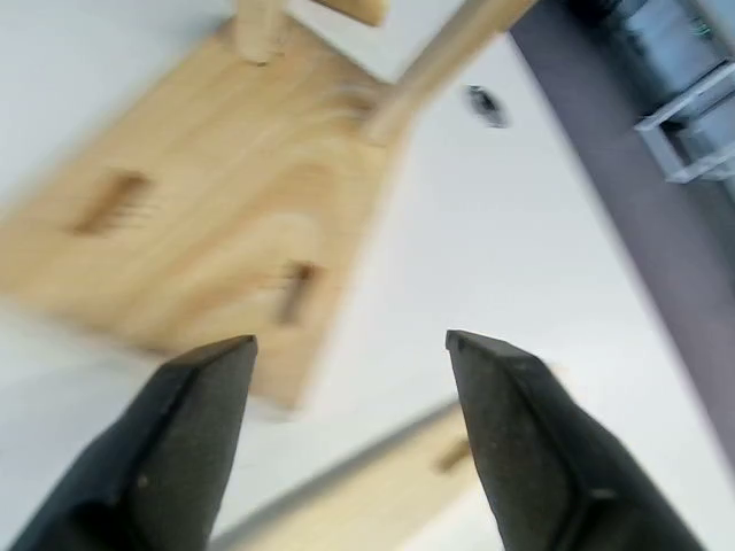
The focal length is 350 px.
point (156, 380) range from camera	0.068 m
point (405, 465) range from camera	0.176 m
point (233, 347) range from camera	0.090 m
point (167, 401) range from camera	0.062 m
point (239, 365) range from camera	0.092 m
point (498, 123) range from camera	0.355 m
